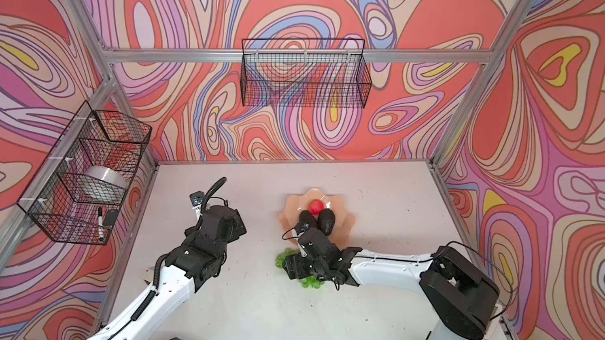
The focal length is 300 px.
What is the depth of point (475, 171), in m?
1.033
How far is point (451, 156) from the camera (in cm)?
118.7
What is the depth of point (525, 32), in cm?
82.9
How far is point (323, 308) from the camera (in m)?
0.866
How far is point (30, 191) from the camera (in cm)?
64.7
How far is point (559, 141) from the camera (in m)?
0.716
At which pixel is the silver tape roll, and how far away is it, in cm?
(104, 182), 71.1 cm
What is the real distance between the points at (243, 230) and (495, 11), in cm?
94.7
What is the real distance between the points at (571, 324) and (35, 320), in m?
1.230
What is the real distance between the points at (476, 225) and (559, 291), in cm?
34.3
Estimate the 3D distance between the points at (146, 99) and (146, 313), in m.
0.817
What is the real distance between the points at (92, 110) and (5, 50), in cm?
23.4
